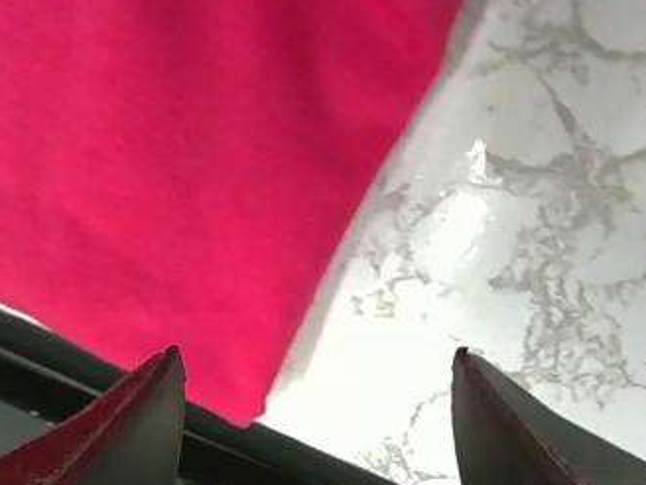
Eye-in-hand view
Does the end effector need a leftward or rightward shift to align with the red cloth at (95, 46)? Left.
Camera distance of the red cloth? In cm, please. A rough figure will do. 17cm.
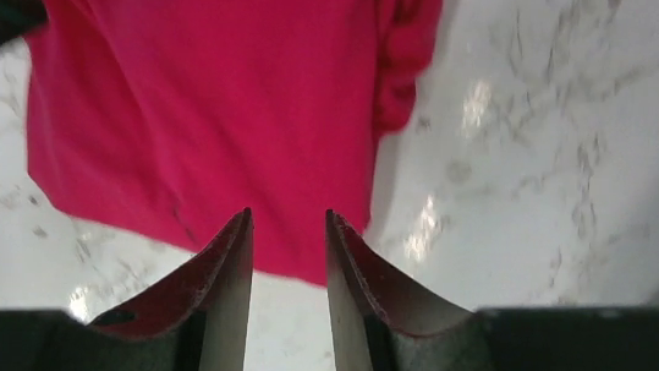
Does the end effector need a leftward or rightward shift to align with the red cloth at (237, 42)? Left.
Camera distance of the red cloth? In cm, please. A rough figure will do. 21cm.
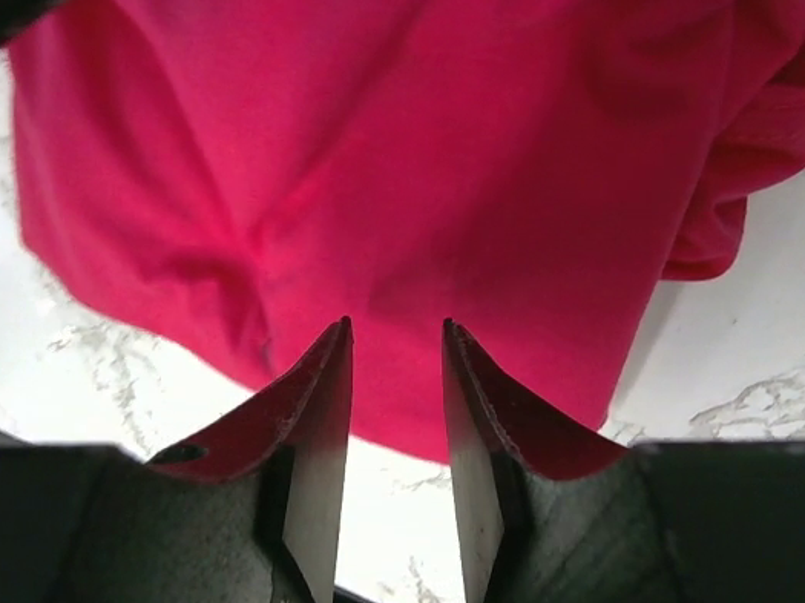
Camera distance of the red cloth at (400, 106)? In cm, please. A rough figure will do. 13cm.
